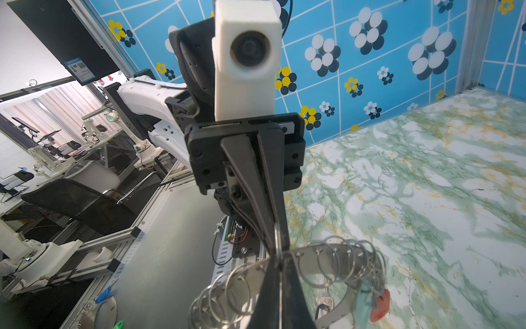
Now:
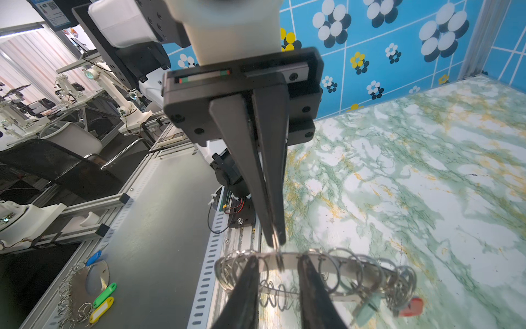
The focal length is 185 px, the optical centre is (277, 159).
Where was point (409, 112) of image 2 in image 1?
[408, 129]
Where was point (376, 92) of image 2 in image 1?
[373, 112]
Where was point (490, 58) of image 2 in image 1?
[484, 71]
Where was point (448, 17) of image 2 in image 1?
[434, 38]
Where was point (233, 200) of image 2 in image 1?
[237, 229]
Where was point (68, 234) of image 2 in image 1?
[82, 270]
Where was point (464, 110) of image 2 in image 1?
[463, 124]
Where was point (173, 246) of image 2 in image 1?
[179, 280]
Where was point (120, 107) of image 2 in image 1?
[136, 144]
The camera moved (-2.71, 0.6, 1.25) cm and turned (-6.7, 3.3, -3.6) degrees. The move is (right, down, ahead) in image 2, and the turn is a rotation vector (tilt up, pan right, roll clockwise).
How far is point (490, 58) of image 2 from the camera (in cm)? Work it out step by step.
In image 1: (484, 71)
Lens distortion: small, but non-square pixels can throw off triangulation
Depth by eye ≈ 56.1 cm
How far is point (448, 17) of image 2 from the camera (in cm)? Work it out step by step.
In image 1: (434, 38)
Lens distortion: small, but non-square pixels can throw off triangulation
Depth by eye ≈ 53.8 cm
